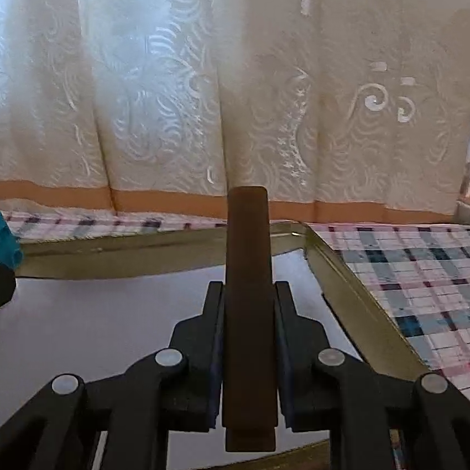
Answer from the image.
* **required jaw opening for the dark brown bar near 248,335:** 1.5 cm
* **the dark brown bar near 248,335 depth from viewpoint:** 9.8 cm
